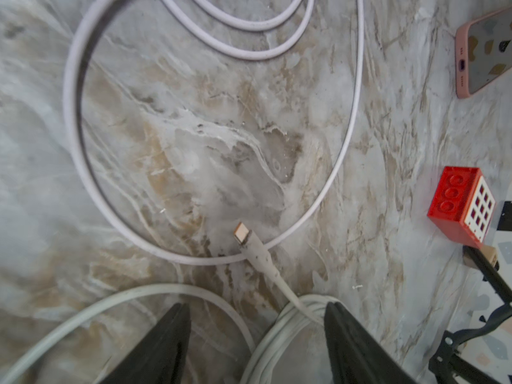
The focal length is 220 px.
1. If the gripper swept sideways toward the unplugged phone at pixel (486, 37), which of its sides, left or right, would the gripper reach last, as seen from the camera?
right
2. To close the sideways distance to the unplugged phone at pixel (486, 37), should the arm shift left or right as seen by the wrist camera?
right
